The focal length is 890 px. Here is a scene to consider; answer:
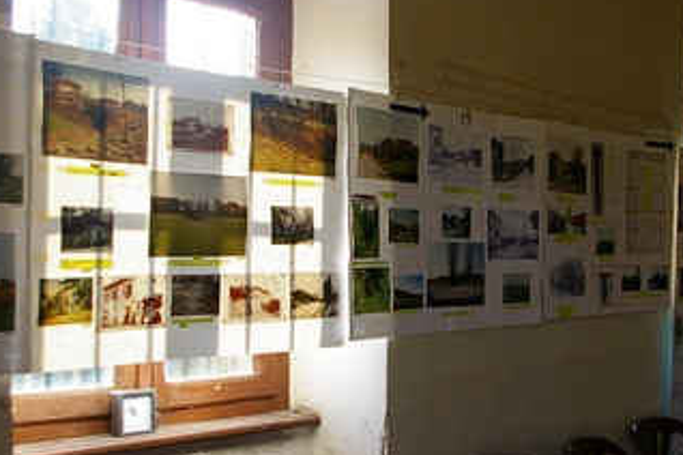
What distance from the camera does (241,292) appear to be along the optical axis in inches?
101

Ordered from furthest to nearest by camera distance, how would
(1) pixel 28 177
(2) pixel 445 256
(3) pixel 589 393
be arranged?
(3) pixel 589 393 → (2) pixel 445 256 → (1) pixel 28 177

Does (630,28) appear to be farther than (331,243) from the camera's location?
Yes

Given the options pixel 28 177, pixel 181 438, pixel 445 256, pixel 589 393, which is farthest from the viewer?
pixel 589 393

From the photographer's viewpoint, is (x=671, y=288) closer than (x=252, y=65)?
No

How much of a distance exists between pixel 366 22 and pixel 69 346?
1.45 meters

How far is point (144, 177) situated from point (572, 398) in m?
2.12

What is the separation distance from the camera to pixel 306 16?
3.16 metres

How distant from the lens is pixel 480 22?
3265 mm

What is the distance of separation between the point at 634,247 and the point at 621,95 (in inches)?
26.8

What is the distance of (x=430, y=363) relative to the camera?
3051 millimetres

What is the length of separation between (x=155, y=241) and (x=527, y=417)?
5.73 ft

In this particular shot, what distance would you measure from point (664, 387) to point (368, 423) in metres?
1.93

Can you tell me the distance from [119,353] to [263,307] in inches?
18.2

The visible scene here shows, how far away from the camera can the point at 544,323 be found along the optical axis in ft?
11.5

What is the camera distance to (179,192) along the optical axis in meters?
2.44

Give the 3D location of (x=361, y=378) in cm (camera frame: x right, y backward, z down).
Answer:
(7, -294, 50)

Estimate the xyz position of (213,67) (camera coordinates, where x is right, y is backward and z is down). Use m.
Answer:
(-0.39, -2.79, -0.49)

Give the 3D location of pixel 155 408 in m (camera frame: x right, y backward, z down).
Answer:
(-0.54, -2.60, 0.53)

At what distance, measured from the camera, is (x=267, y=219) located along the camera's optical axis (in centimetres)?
263

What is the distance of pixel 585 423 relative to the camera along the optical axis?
370 cm

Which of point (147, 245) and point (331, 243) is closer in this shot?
point (147, 245)

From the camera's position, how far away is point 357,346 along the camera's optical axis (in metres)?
2.96
